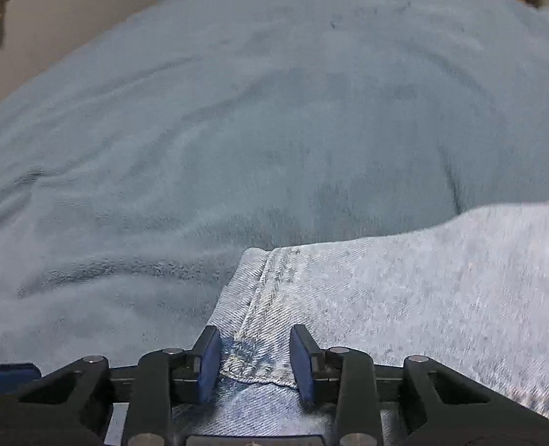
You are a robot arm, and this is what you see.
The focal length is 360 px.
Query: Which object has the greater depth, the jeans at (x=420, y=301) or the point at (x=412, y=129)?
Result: point at (x=412, y=129)
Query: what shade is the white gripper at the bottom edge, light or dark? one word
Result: Black
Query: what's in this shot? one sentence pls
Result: A black gripper is up against a light grey-blue piece of fabric with stitched seams, lying in front of a larger wrinkled blue-grey cloth.
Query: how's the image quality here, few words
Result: A bit soft and grainy, evenly lit
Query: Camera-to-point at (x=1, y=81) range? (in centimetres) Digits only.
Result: 130.4
